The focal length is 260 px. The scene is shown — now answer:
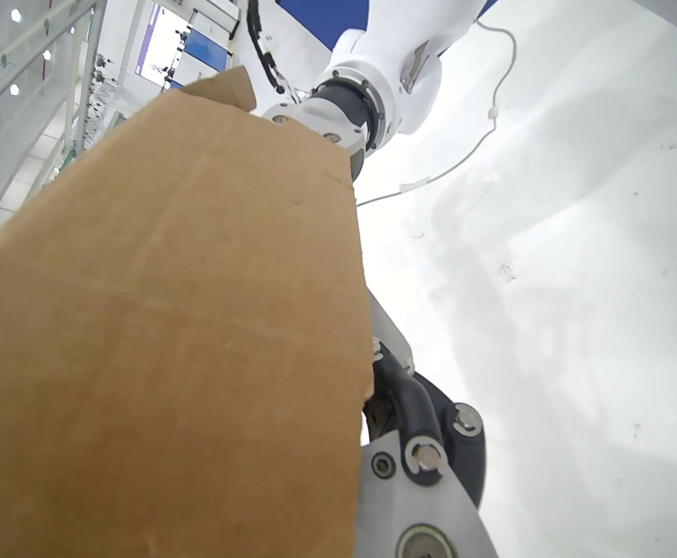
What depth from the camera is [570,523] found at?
22.1 cm

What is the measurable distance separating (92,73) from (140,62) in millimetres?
1014

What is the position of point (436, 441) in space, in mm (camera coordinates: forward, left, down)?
(62, -24, 39)

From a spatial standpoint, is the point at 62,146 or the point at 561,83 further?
the point at 62,146

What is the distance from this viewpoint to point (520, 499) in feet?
0.841

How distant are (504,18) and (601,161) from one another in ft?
0.976

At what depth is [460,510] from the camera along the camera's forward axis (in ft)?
0.170

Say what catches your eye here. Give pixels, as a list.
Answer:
- carton [179,316]

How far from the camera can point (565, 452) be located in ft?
0.794

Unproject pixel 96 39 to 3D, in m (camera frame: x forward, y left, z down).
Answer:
(4.294, 4.670, -4.654)

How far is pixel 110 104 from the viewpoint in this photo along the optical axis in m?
5.174

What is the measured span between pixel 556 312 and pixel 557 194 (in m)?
0.134

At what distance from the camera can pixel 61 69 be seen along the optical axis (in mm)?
4219

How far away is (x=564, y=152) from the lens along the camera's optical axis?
29.7 centimetres

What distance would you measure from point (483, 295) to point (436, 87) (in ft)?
0.792

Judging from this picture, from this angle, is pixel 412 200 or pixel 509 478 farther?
pixel 412 200

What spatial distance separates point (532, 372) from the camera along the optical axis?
0.279m

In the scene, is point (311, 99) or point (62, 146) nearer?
point (311, 99)
